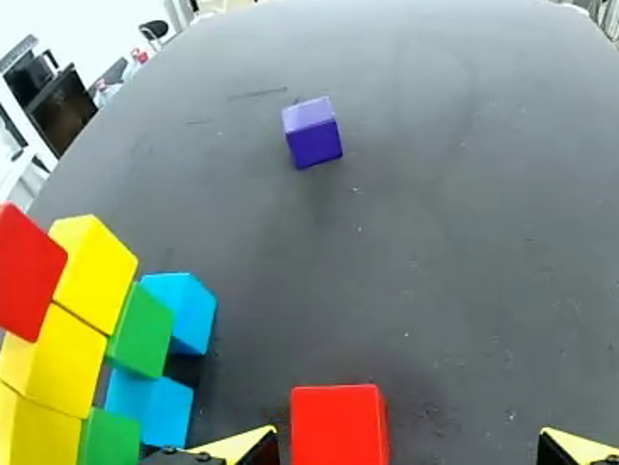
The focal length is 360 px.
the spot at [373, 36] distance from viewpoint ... 0.348 meters
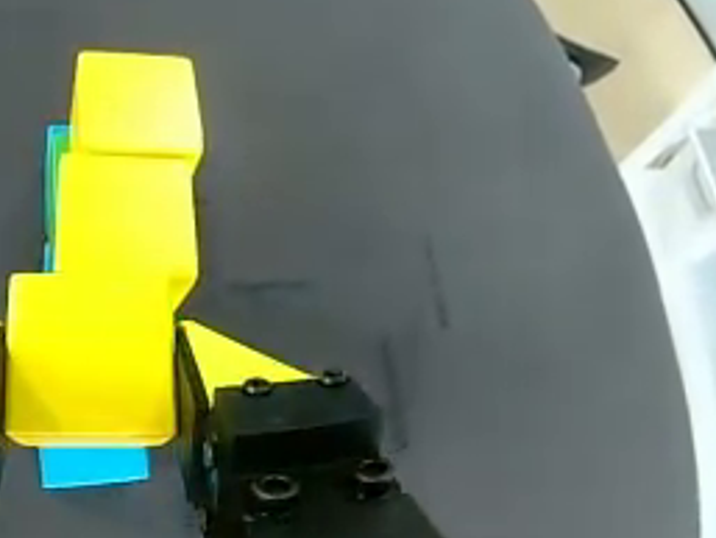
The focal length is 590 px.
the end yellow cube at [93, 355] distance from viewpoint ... 0.100 meters
